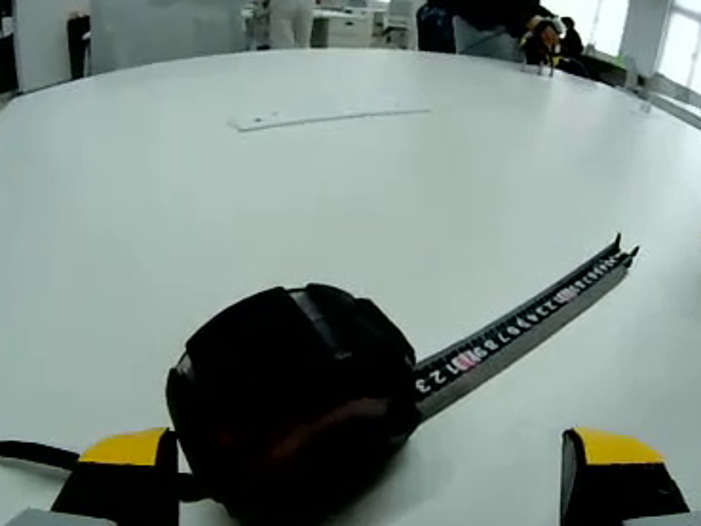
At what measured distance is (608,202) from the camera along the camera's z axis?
40.1 cm

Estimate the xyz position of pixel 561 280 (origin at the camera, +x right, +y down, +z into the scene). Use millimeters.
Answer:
(150, 13, 259)

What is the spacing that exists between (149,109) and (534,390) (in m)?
0.613

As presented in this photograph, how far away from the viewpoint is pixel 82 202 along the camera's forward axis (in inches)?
12.26

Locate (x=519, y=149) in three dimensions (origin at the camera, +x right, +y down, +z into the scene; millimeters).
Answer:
(231, -157, 503)

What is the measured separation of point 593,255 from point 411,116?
35.0 centimetres

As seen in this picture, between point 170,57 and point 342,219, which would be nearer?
point 342,219

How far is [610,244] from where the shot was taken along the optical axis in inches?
11.72

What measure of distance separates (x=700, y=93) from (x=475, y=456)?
5720 millimetres

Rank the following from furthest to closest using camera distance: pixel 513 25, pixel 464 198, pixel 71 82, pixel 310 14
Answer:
pixel 310 14, pixel 513 25, pixel 71 82, pixel 464 198

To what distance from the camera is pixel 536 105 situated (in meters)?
0.771

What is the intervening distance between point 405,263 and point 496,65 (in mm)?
1244

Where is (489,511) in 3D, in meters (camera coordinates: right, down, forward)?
(0.057, 0.108, 0.141)

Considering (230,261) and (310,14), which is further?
(310,14)

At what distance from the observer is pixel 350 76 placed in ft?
2.461

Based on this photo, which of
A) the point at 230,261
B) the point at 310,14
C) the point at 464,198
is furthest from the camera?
the point at 310,14

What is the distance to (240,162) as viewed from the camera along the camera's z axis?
389 mm

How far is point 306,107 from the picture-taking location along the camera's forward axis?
554mm

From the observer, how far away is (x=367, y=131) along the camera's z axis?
0.484 meters

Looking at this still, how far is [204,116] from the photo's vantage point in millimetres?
501

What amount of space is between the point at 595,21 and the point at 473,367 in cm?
619.5

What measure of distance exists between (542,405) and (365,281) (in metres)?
0.132

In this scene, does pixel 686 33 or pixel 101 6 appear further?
pixel 686 33
